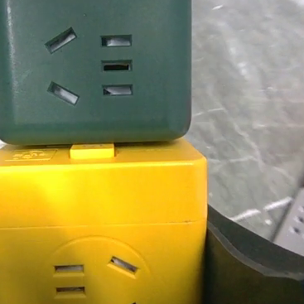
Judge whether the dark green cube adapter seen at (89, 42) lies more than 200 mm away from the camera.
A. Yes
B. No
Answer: B. No
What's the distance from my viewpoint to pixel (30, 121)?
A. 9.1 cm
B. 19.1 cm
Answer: A. 9.1 cm
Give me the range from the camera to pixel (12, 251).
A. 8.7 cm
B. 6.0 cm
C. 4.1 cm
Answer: A. 8.7 cm
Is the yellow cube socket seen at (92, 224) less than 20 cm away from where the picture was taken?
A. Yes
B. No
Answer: A. Yes
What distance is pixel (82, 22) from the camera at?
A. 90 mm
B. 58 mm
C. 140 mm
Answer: A. 90 mm
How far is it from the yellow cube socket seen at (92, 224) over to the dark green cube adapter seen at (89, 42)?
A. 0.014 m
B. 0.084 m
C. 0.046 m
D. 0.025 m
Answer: C. 0.046 m
